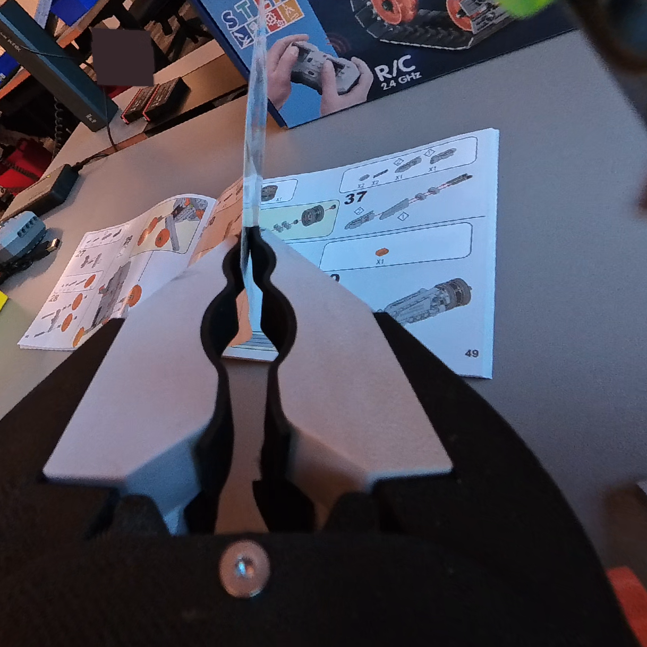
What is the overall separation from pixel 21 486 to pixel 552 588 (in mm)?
71

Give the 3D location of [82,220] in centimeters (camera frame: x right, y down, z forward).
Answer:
(-26.3, -11.2, 41.7)

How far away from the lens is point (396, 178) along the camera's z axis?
0.224m

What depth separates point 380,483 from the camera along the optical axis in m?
0.069

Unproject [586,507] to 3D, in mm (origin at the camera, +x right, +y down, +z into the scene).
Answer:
(67, 47, 135)

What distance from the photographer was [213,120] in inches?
14.73

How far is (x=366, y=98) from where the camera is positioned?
0.266 metres

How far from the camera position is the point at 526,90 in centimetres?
21.3

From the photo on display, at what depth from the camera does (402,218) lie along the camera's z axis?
210mm

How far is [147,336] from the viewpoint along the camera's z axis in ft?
0.280

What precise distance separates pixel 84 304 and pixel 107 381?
28.9 cm

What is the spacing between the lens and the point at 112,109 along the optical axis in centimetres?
55.6

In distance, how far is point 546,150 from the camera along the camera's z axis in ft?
0.631

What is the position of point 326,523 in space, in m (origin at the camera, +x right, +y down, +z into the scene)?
(0.000, 0.029, 0.069)
